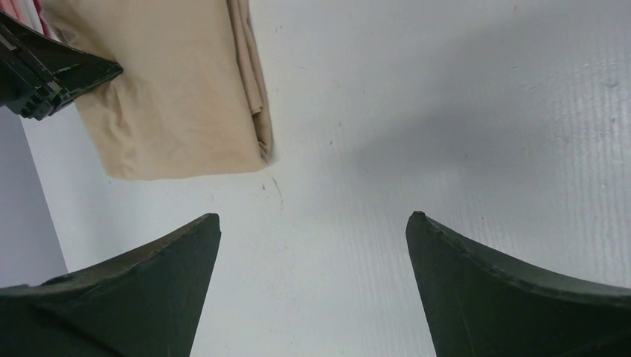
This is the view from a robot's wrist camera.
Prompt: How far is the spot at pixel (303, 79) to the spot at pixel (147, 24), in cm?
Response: Around 19 centimeters.

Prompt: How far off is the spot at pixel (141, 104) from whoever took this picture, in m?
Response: Around 0.36 meters.

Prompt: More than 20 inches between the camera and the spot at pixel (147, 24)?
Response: Nope.

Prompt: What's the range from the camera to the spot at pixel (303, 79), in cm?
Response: Around 26 centimeters.

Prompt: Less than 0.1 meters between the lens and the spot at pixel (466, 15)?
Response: Nope.

